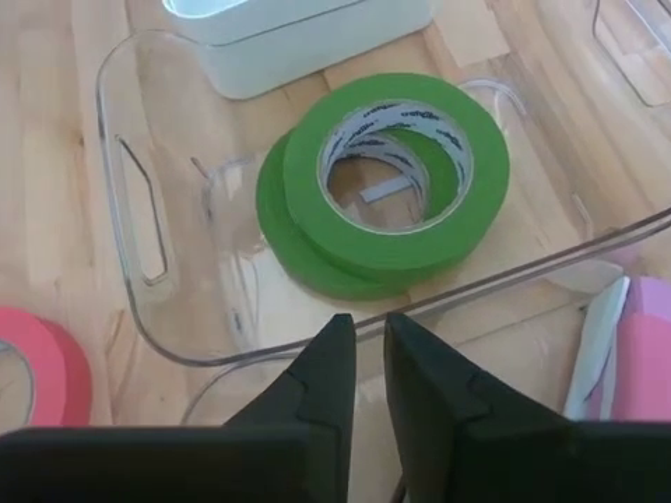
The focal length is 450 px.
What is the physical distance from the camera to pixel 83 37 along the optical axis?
371 mm

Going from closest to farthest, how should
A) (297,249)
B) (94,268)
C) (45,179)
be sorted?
(297,249)
(94,268)
(45,179)

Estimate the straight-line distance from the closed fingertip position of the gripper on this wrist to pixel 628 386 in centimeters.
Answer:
14.2

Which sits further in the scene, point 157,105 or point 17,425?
point 157,105

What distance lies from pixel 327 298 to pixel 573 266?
0.486 ft

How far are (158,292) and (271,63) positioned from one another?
6.70 inches

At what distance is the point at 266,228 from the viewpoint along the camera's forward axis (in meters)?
0.264

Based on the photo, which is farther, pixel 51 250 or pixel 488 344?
pixel 51 250

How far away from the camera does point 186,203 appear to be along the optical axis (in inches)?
12.04

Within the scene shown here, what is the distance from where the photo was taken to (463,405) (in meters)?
0.063

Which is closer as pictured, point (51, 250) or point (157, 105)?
point (51, 250)

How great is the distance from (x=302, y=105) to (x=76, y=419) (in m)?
0.246

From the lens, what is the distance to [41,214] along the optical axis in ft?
1.020

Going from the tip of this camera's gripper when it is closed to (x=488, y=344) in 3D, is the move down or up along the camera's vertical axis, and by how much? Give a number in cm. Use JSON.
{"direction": "down", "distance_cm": 3.3}

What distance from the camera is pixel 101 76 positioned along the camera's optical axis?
353 millimetres

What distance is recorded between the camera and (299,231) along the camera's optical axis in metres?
0.241

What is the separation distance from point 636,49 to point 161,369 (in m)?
0.387

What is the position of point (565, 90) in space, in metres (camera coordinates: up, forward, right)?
(0.112, 0.316, 0.160)

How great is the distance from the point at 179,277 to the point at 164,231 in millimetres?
36

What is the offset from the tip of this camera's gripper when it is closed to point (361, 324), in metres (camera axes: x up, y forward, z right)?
(-0.024, 0.157, 0.006)

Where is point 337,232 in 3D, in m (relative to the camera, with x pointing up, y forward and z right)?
(0.010, 0.233, 0.001)

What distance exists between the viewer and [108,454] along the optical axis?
0.113 feet

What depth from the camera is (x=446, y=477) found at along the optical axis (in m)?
0.067

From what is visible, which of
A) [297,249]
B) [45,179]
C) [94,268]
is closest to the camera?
[297,249]

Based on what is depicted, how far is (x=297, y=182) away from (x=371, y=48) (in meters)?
0.156

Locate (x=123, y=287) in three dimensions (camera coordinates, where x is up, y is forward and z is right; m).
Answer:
(-0.023, 0.287, -0.136)

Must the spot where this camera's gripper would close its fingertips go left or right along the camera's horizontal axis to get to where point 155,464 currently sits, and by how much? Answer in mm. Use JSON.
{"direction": "left", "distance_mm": 23}
